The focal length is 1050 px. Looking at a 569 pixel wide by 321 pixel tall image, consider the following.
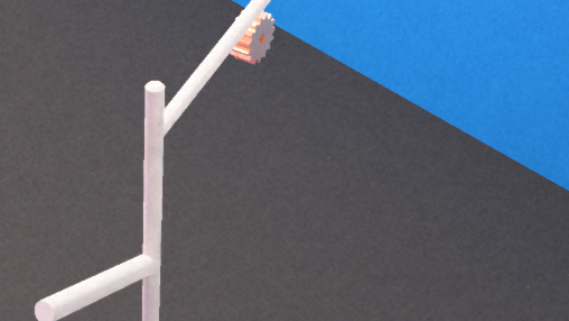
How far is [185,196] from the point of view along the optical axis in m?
1.050

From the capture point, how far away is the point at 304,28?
1.323m

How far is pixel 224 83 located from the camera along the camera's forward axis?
123.2 cm

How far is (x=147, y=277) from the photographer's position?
2.211ft

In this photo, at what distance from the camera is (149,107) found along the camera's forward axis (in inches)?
23.58

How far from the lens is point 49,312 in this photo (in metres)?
0.576

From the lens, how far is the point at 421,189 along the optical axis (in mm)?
1096

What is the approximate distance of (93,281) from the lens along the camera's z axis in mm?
613

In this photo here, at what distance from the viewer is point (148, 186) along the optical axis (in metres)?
0.632
